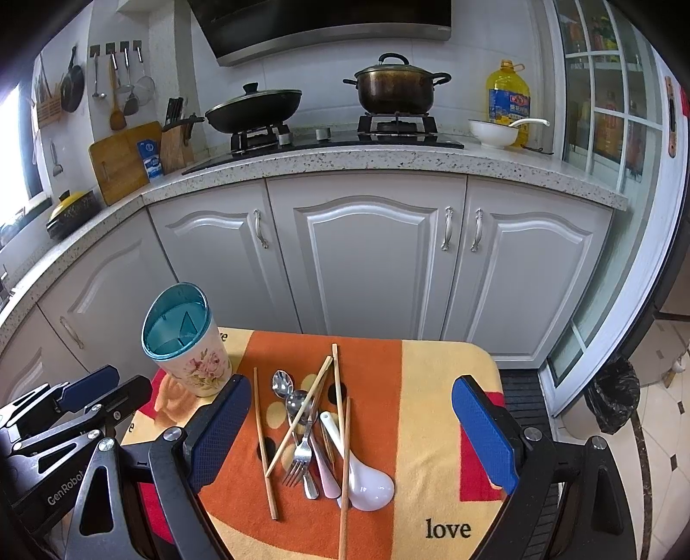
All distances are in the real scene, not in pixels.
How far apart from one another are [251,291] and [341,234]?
0.356 meters

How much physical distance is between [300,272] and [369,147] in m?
0.372

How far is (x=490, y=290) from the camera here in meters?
0.640

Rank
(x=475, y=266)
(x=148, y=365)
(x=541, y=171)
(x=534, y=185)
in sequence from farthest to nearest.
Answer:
(x=148, y=365)
(x=475, y=266)
(x=534, y=185)
(x=541, y=171)

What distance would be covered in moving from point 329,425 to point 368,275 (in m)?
0.435

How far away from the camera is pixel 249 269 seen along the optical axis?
72.8cm

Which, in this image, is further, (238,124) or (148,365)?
(148,365)

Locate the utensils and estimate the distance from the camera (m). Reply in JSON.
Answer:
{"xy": [325, 474], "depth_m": 0.257}

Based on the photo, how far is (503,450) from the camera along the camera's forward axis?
64 millimetres

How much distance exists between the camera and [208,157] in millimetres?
973

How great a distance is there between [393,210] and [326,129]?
26.5cm

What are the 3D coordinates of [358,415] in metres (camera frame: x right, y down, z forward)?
(0.015, 0.145, 0.333)

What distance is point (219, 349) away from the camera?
35.3 cm

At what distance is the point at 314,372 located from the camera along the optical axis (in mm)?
391

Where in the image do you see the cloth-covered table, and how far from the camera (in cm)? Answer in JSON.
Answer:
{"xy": [444, 388], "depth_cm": 35.0}

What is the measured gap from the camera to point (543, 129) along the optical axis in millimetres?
654

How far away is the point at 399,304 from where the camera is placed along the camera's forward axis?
0.722 meters

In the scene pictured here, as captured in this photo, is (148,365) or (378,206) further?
(148,365)

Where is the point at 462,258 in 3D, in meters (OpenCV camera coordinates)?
(0.278, -0.115, 0.593)

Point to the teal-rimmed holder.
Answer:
(186, 345)
